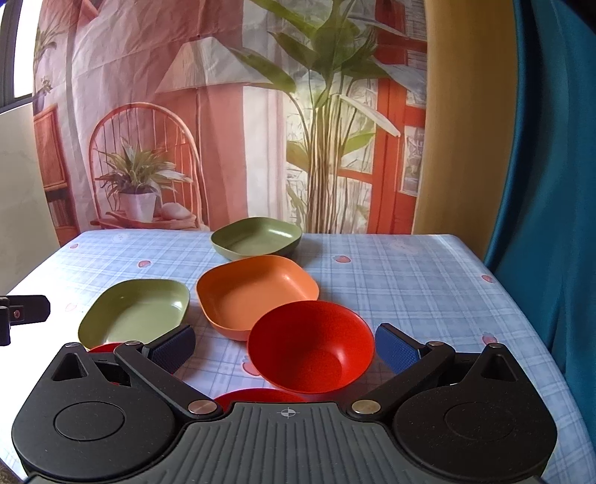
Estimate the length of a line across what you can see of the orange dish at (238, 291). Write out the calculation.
Real size ≈ 15.0 cm
Edge pixels: (206, 317), (297, 264)
Apparent size = √((297 - 206)² + (317 - 264)²) = 105 px
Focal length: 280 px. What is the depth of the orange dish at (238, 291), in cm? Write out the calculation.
Depth = focal length × real size / apparent size = 280 × 15.0 / 105 = 40.0 cm
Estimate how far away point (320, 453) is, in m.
0.04
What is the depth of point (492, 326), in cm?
30.5
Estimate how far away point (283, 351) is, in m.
0.29
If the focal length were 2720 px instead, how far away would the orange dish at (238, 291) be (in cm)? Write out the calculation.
Depth = focal length × real size / apparent size = 2720 × 15.0 / 105 = 388.6 cm
